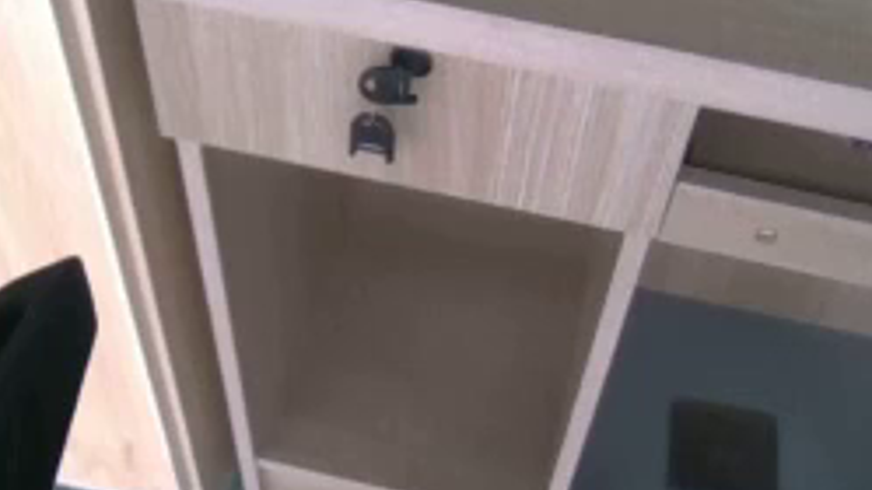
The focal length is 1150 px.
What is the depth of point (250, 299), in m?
0.847
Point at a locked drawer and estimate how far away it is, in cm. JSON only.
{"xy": [548, 145], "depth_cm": 58.9}
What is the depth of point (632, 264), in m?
0.673
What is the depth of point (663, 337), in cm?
125.4
